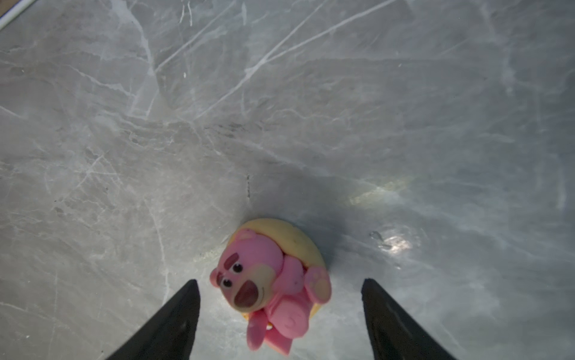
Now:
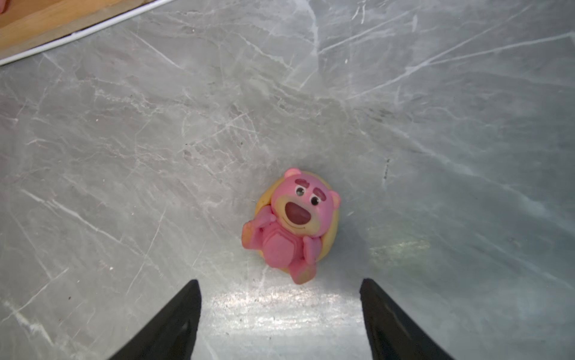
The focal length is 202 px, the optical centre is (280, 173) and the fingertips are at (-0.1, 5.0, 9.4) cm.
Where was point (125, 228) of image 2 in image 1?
[26, 297]
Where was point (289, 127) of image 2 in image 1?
[147, 161]
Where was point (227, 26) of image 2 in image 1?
[55, 58]
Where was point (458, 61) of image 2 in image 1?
[295, 51]
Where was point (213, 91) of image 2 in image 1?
[63, 137]
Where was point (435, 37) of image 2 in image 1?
[267, 27]
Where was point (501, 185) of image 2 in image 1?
[356, 181]
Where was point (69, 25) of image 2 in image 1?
out of view
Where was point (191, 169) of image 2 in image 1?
[68, 226]
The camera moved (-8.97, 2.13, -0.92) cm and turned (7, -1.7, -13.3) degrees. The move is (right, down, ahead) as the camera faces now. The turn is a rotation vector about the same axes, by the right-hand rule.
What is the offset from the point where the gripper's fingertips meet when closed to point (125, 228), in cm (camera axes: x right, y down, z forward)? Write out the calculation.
In image 1: (26, 297)
Lens distortion: small
Without the rotation = (26, 297) rotated by (-7, 1.7, 13.3) degrees = (0, 262)
Disparity in x = 0 - 125 = -125 px
Pixels from centre = 0 - 280 = -280 px
Depth = (focal length * move right - pixels from centre * move ahead) / disparity = (202 * (-8.97) - (-280) * (-0.92)) / (-125) = (-1811.94 - 257.6) / (-125) = -2069.54 / (-125) = 16.6 cm
Right of the camera: about -12.7 cm
Down from the camera: about 4.2 cm
Offset = (right, down, depth) - fingertips = (-12.7, 4.2, 16.6) - (-0.1, 5.0, 9.4) = (-12.6, -0.8, 7.2) cm
Between the fingers? no
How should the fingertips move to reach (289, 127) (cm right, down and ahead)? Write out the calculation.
In image 1: (147, 161)
Lens distortion: small
Without the rotation = (147, 161) rotated by (-7, 1.7, 13.3) degrees = (160, 157)
Disparity in x = 160 - 289 = -129 px
Pixels from centre = 160 - 280 = -120 px
Depth = (focal length * move right - pixels from centre * move ahead) / disparity = (202 * (-8.97) - (-120) * (-0.92)) / (-129) = (-1811.94 - 110.4) / (-129) = -1922.34 / (-129) = 14.9 cm
Right of the camera: about 0.7 cm
Down from the camera: about -3.2 cm
Offset = (right, down, depth) - fingertips = (0.7, -3.2, 14.9) - (-0.1, 5.0, 9.4) = (0.8, -8.2, 5.5) cm
Between the fingers? no
